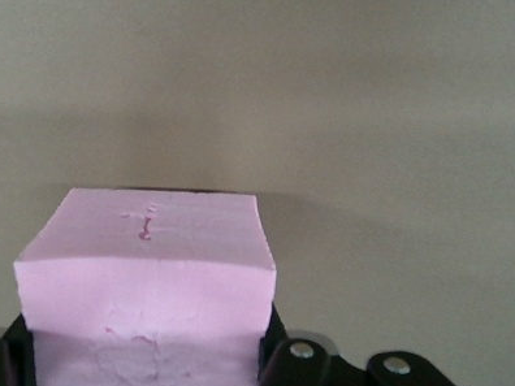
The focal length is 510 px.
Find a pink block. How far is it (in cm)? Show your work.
Pixel: (146, 287)
Edges: (24, 313), (269, 313)
Apparent size = 269 − 24 = 245 px
Actual size ≈ 5.9 cm
Distance = focal length × actual size ÷ apparent size = 510 × 5.9 ÷ 245 = 12.3 cm
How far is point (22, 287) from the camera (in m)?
0.121
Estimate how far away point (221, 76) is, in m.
0.183
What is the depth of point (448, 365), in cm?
19.7
